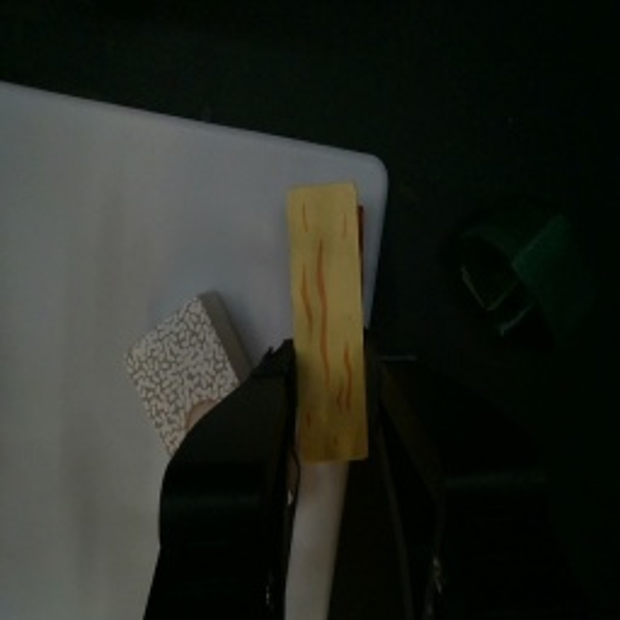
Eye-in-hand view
<question>Where in the image do you see a white mat, and how far from the camera (in inches)?</question>
<answer>(146, 219), 6.8 inches</answer>
<question>Depth of the surface at (102, 601) from the viewer, in inches?</question>
<answer>7.5</answer>
